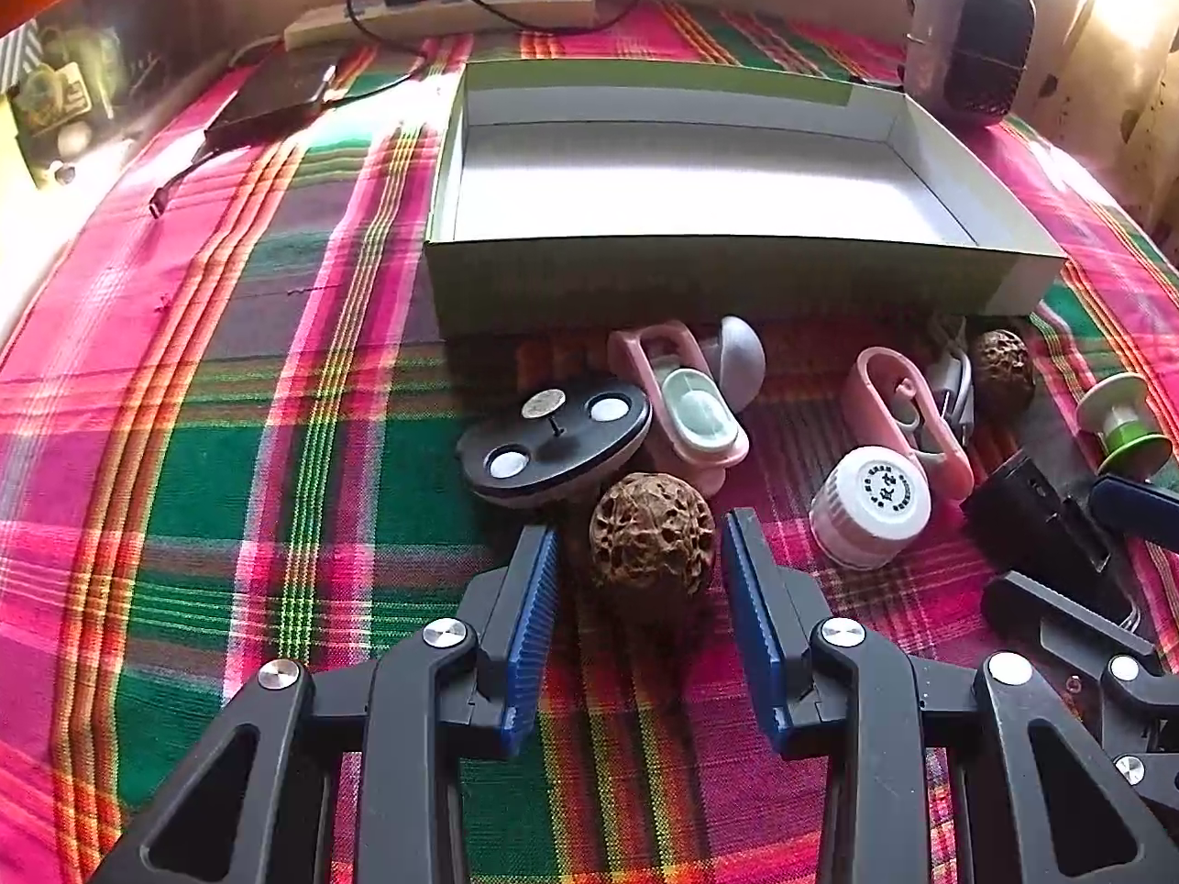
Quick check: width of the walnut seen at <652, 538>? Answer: about 0.026 meters
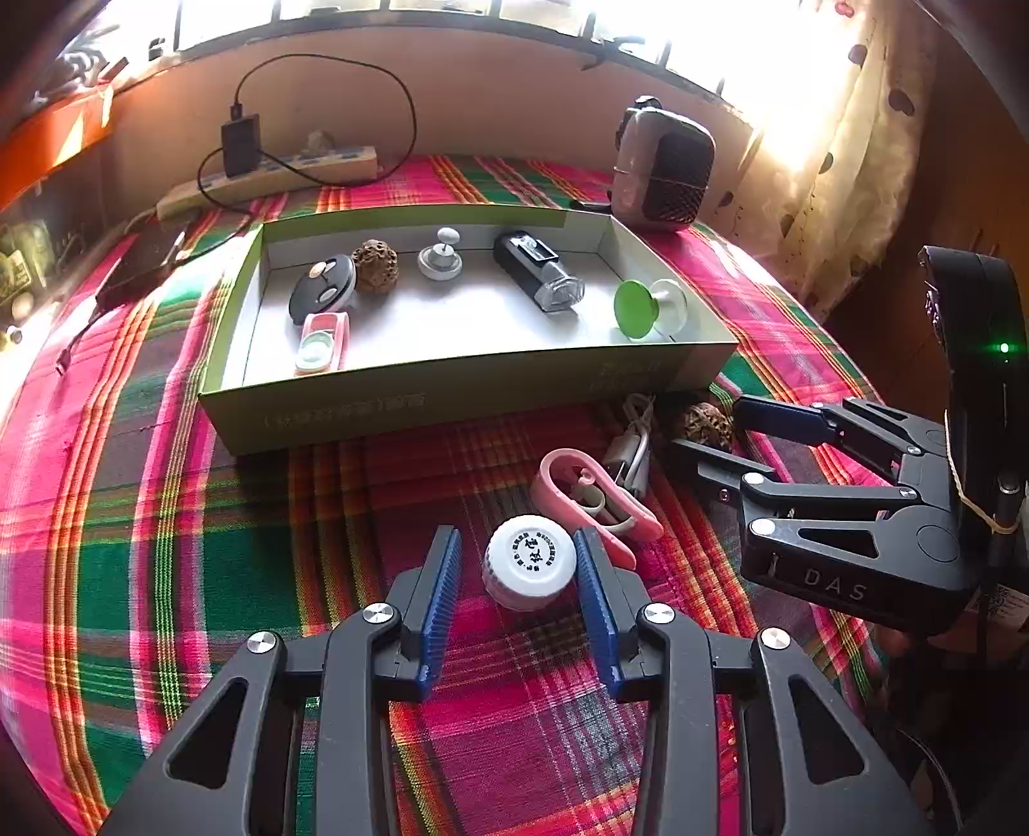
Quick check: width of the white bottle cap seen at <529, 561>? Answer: about 0.025 meters
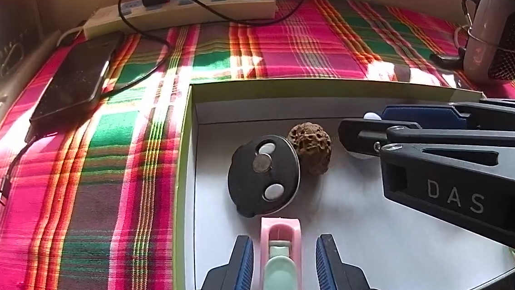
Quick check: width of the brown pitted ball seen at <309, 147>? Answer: about 0.021 meters
